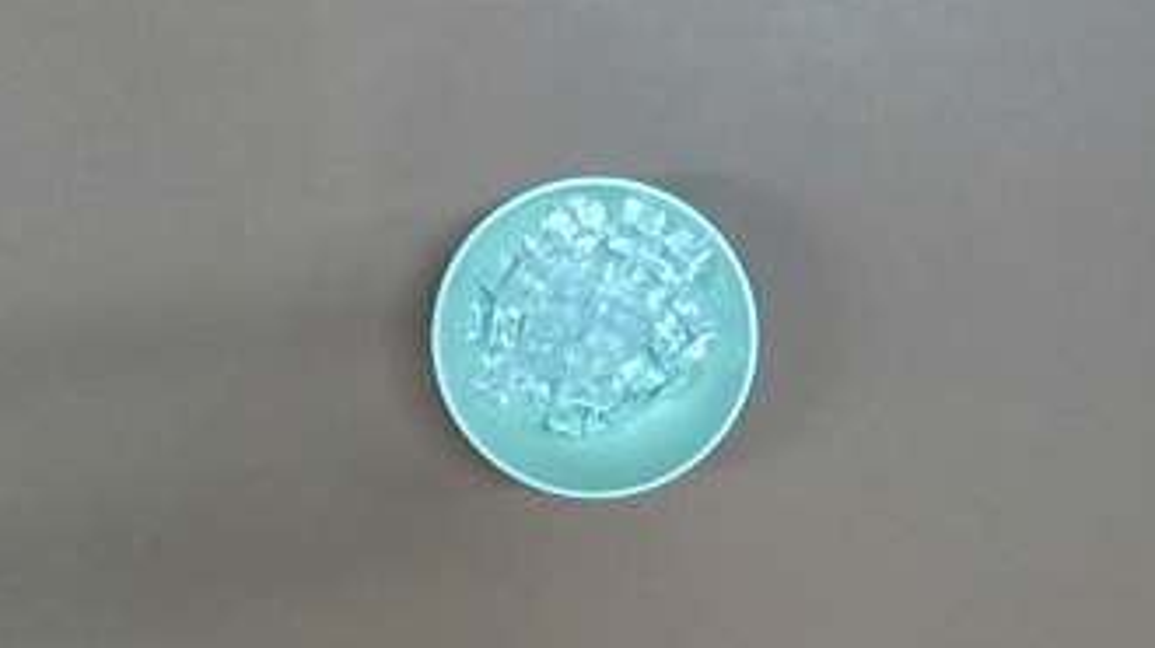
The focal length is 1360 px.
The real width of the pale green bowl is roughly 137 millimetres.
In this image, the depth of the pale green bowl is roughly 584 millimetres.
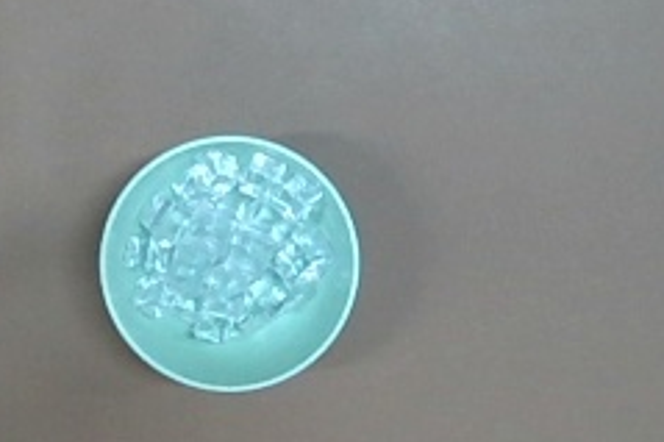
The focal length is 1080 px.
In this image, the depth of the pale green bowl is roughly 582 millimetres.
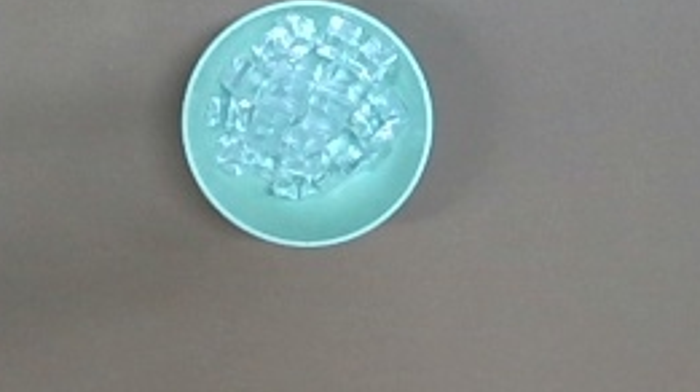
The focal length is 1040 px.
In this image, the depth of the pale green bowl is roughly 583 millimetres.
